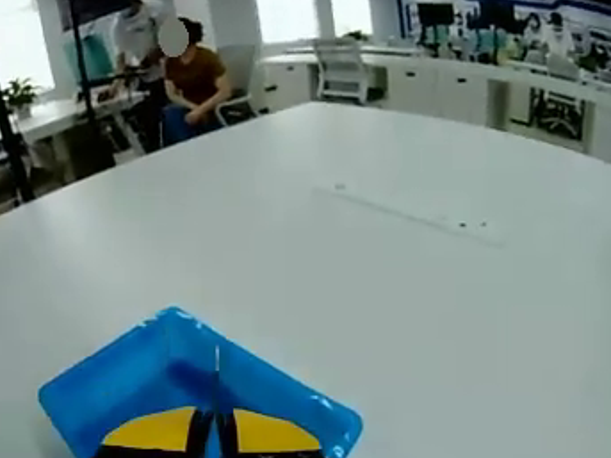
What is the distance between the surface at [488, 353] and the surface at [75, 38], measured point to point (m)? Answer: 2.069
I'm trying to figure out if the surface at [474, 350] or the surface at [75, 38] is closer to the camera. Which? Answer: surface at [474, 350]
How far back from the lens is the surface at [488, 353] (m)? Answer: 0.279
